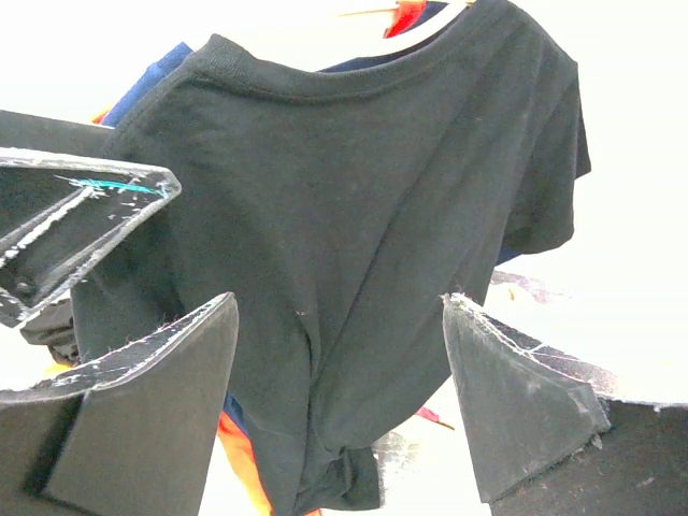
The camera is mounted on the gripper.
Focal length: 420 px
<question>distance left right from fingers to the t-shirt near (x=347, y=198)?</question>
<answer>Right: 0.5 cm.</answer>
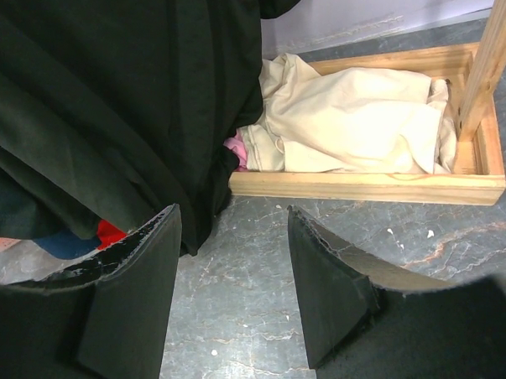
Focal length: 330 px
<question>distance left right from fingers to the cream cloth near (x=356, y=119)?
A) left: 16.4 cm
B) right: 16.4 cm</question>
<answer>B)</answer>
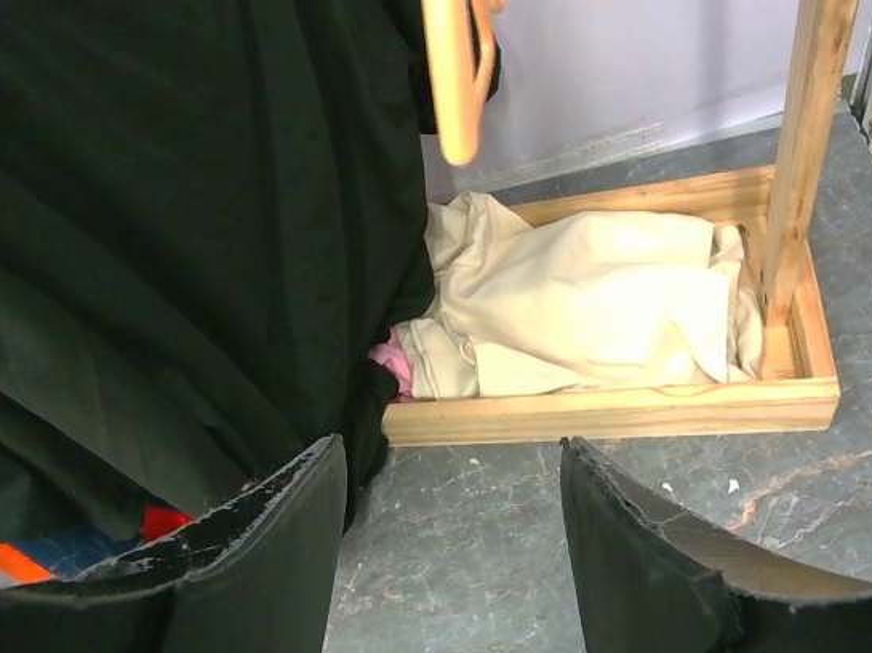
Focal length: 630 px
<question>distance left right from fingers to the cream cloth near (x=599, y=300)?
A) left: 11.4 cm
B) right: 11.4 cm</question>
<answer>B)</answer>
